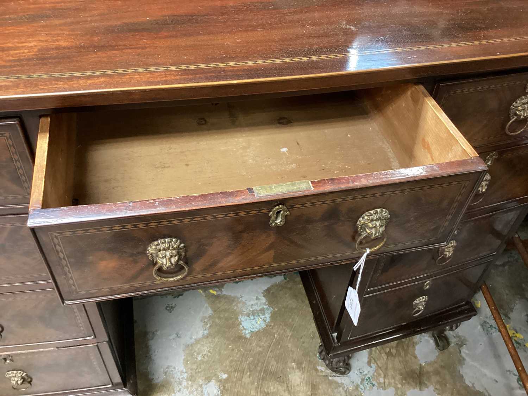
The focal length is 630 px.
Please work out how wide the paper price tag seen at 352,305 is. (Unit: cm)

2.4

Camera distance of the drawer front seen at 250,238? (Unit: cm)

77.2

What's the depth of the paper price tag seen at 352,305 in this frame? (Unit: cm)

104.8

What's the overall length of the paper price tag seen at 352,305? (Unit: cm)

6.4

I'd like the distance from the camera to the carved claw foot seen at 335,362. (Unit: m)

1.244

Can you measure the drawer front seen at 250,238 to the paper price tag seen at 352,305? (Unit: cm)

34.5

